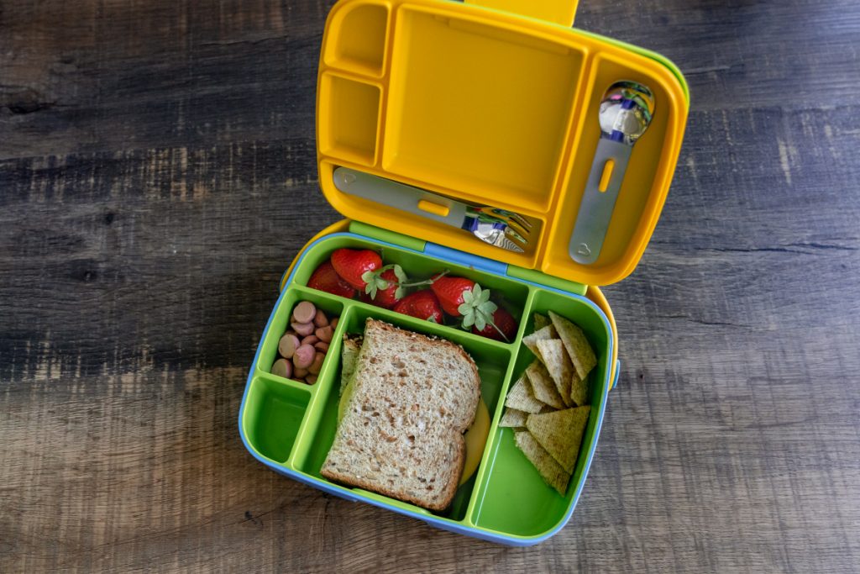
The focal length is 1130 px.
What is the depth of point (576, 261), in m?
0.740
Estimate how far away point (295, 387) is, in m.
0.763
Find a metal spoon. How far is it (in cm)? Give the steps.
Pixel: (609, 165)
Edges: (579, 262), (633, 81)
Apparent size = sqrt((633 - 579)**2 + (262 - 81)**2) = 189 px
Real size ~ 11.3 cm
Distance = focal length * real size / apparent size = 1130 * 11.3 / 189 = 67.6 cm
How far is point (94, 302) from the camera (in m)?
0.867
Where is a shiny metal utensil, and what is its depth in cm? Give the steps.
Pixel: (440, 208)
Edges: (333, 176), (530, 238)
Apparent size = sqrt((530 - 333)**2 + (238 - 176)**2) = 207 px
Real size ~ 13.6 cm
Distance = focal length * real size / apparent size = 1130 * 13.6 / 207 = 74.2 cm
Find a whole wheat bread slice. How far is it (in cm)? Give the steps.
Pixel: (406, 417)
Edges: (392, 496), (420, 335)
Apparent size = sqrt((420 - 392)**2 + (496 - 335)**2) = 163 px
Real size ~ 11.1 cm
Distance = focal length * real size / apparent size = 1130 * 11.1 / 163 = 77.0 cm
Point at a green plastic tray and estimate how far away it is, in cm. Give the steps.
Pixel: (502, 466)
Edges: (257, 350), (595, 440)
Apparent size = sqrt((595 - 257)**2 + (440 - 350)**2) = 350 px
Real size ~ 24.0 cm
Distance = focal length * real size / apparent size = 1130 * 24.0 / 350 = 77.5 cm
